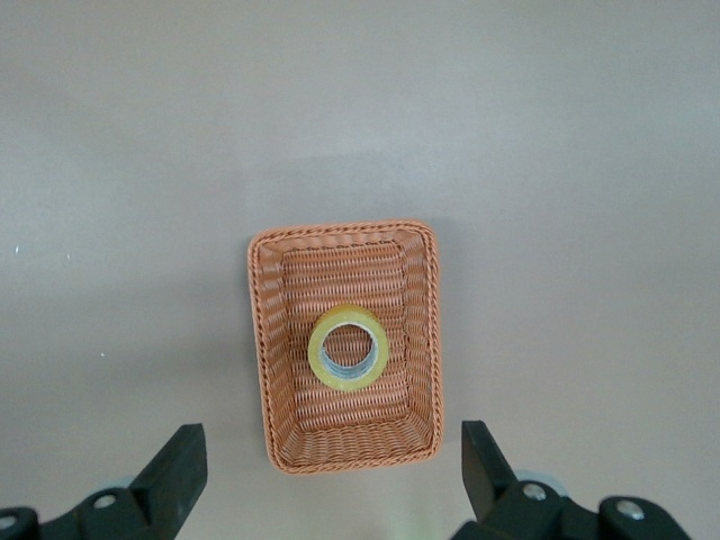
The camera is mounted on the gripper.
To photograph it on a seamless paper sweep, which of the reddish-brown basket located at 378,264 or the tape would need the longer sheet?
the reddish-brown basket

Suppose the right arm holds the reddish-brown basket located at 378,264 and the left arm holds the tape, each across its width. Which arm has its fingers farther apart, right arm or left arm?
right arm

